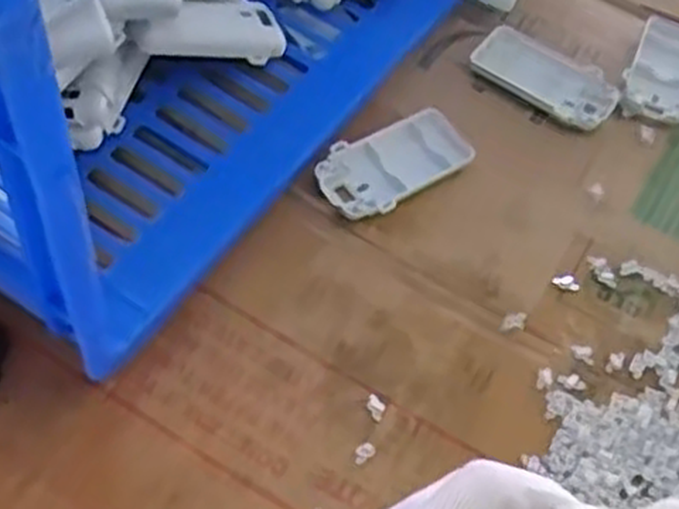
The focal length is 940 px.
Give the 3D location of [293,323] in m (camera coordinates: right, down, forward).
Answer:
(-0.025, 0.037, 0.506)

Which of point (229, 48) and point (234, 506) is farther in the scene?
point (229, 48)

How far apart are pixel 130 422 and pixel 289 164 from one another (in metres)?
0.16

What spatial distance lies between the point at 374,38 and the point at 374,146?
80 millimetres

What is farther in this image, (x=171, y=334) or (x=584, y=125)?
(x=584, y=125)

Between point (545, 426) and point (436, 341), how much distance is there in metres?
0.07

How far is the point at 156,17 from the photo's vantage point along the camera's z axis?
498 millimetres

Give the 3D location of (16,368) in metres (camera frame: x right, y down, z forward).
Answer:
(-0.161, 0.057, 0.474)

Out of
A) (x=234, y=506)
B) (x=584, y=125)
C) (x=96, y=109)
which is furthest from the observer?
(x=584, y=125)

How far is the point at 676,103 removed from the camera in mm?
596

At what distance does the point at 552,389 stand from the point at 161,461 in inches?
8.05

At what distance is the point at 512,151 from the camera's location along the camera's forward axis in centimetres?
58.0

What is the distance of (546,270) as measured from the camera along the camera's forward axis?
20.98 inches

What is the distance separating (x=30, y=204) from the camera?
1.109 ft

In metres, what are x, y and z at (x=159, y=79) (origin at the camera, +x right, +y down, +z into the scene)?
(-0.104, -0.100, 0.543)

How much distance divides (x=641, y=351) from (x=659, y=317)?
0.03 metres

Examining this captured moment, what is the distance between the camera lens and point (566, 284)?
0.53 m

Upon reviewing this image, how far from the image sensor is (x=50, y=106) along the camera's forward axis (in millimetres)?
306

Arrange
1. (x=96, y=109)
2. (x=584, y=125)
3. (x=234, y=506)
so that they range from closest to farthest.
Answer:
(x=234, y=506), (x=96, y=109), (x=584, y=125)

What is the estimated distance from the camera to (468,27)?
24.49 inches

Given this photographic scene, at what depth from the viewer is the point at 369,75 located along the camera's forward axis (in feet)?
1.88

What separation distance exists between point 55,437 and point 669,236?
1.181 feet

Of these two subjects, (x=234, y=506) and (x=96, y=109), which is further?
(x=96, y=109)
